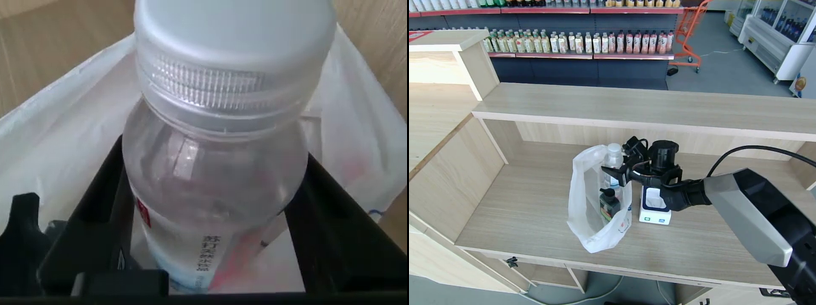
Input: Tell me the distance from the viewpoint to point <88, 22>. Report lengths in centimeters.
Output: 38.2 cm.
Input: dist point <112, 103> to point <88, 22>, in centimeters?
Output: 25.9 cm.
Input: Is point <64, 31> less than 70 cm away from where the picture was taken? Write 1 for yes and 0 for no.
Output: 1
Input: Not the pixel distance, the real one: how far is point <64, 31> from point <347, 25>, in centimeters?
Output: 34.4 cm.
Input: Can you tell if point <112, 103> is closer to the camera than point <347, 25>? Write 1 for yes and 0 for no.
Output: 1
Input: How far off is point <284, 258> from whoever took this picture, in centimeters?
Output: 20.2 cm.
